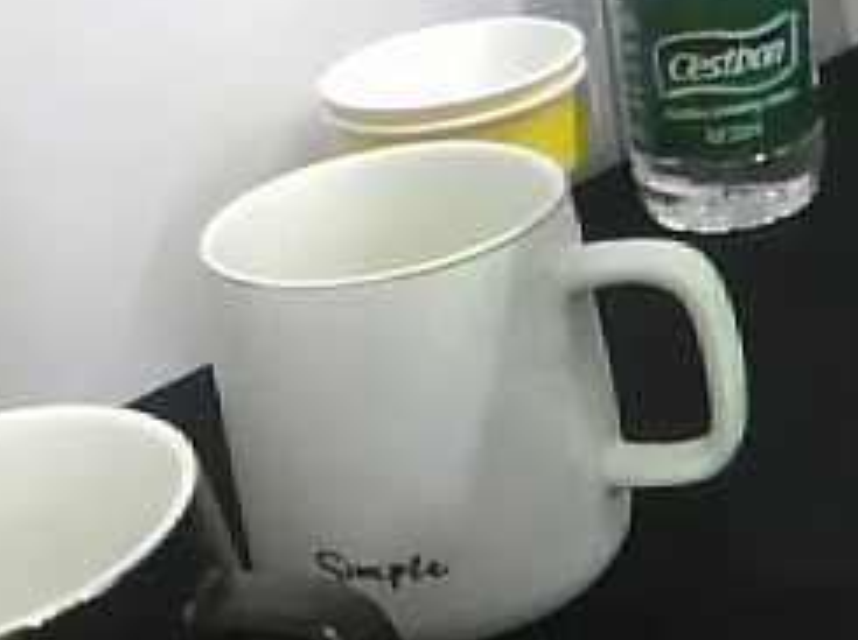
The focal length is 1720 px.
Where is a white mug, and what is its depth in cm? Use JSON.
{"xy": [414, 368], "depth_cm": 34.4}
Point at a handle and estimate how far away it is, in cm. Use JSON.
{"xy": [653, 264], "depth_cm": 34.6}
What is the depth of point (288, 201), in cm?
39.5
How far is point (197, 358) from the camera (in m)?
0.524
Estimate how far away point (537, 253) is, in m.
0.346
